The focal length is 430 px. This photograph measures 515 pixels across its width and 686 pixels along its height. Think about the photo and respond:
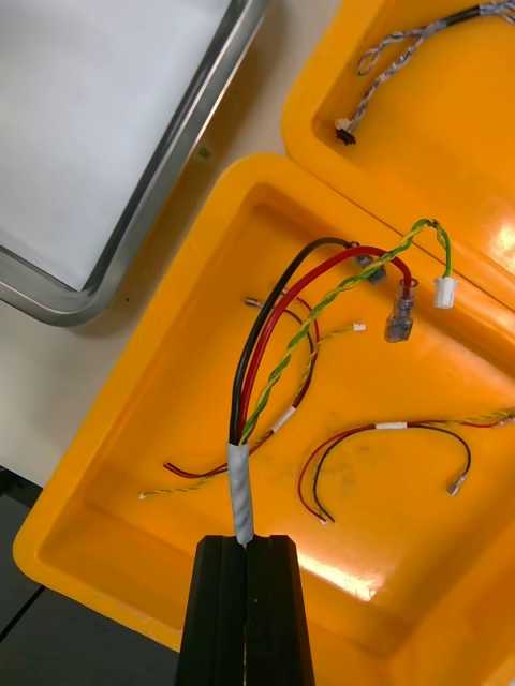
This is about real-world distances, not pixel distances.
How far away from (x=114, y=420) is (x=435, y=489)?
24.8 cm

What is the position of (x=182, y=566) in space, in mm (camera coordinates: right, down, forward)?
(-52, 180, 337)

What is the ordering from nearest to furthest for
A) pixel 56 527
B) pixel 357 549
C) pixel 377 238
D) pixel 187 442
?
pixel 377 238 → pixel 56 527 → pixel 187 442 → pixel 357 549

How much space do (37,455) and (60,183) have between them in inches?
8.06

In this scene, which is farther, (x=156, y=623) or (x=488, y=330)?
(x=156, y=623)

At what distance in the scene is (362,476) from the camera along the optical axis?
0.326 meters

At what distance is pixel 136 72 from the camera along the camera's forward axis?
259 mm

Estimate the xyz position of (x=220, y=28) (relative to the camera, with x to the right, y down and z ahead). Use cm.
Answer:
(-1.7, -18.9, 25.2)

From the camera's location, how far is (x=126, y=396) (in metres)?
0.245

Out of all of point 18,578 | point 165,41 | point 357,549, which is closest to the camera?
point 165,41

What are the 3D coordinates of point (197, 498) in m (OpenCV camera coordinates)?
(-0.040, 0.124, 0.334)

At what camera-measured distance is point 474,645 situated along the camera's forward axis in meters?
0.311

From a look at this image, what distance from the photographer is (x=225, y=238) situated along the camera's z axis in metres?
0.230

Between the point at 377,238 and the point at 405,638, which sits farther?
the point at 405,638

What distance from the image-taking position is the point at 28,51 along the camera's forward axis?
0.845ft

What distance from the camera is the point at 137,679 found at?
0.503m

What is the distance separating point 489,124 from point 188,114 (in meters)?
0.188

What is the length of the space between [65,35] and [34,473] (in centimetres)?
30.8

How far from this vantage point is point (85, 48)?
0.842 feet

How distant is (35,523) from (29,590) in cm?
25.7

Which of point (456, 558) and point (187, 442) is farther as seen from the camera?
point (456, 558)

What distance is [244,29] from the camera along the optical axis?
0.747ft

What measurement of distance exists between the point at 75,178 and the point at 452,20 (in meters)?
0.249
